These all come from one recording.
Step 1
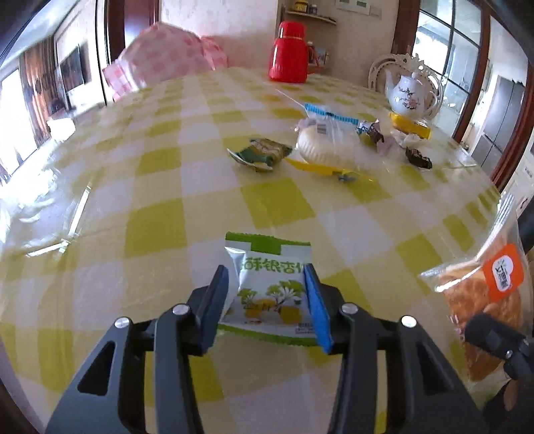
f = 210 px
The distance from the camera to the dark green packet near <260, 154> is twenty-one centimetres.
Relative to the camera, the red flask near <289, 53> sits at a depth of fifty-one centimetres.
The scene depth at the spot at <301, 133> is twenty-two centimetres.
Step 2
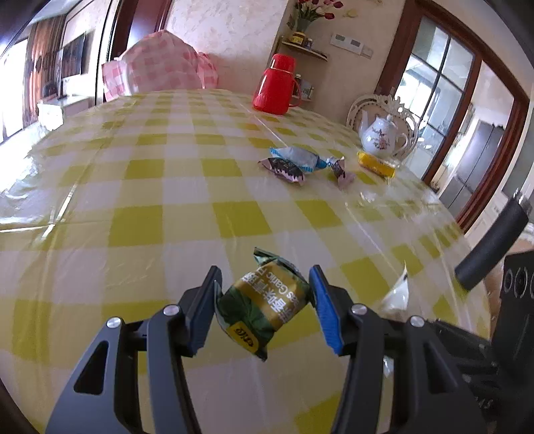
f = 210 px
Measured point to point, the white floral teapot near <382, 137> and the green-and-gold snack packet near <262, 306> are seventy-one centimetres apart.
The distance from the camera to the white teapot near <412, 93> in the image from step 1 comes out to forty-three centimetres.
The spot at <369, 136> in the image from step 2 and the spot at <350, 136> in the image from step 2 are eighteen centimetres apart.
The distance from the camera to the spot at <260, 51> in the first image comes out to ninety-eight centimetres.
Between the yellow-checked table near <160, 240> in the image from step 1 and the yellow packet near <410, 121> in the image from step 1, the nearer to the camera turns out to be the yellow-checked table.
